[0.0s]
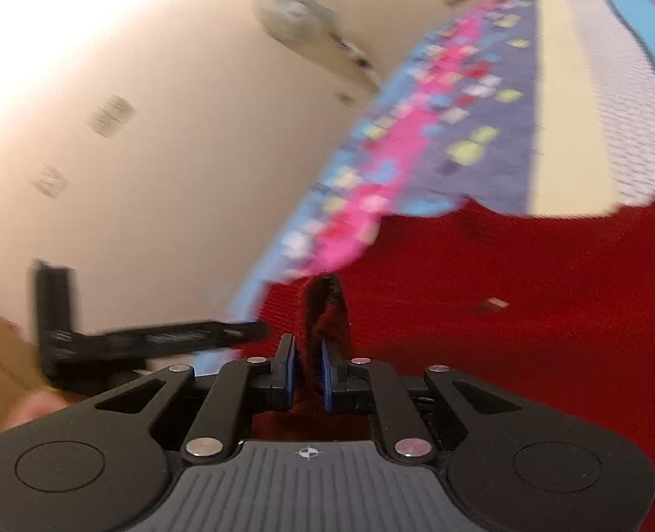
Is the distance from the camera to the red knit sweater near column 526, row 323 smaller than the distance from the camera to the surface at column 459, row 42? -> Yes
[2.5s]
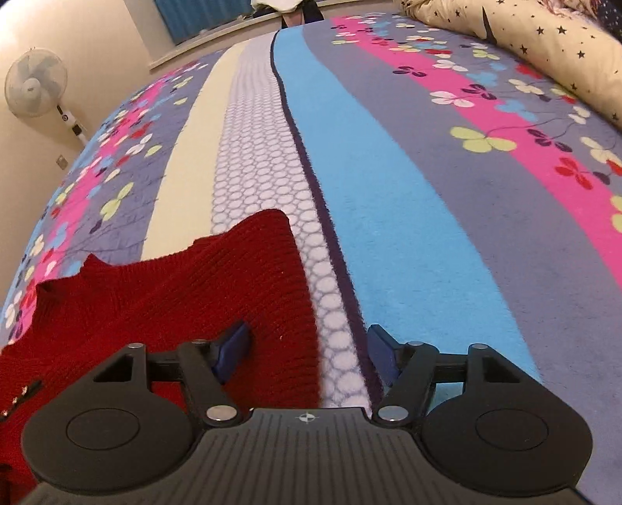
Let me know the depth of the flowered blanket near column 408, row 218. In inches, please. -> About 8.8 inches
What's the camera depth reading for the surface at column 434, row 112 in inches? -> About 12.5 inches
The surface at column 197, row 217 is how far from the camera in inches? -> About 11.4 inches
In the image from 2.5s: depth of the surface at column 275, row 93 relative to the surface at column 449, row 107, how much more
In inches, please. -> About 5.2 inches
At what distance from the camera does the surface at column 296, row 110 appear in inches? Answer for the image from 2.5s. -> About 15.3 inches
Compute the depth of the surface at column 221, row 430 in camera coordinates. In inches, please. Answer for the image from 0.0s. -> About 2.4 inches
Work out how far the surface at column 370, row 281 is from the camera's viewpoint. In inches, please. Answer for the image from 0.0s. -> About 14.3 inches
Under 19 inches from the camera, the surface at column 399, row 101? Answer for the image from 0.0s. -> No
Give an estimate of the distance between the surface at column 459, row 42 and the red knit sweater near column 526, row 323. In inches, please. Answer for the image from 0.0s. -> About 36.2 inches
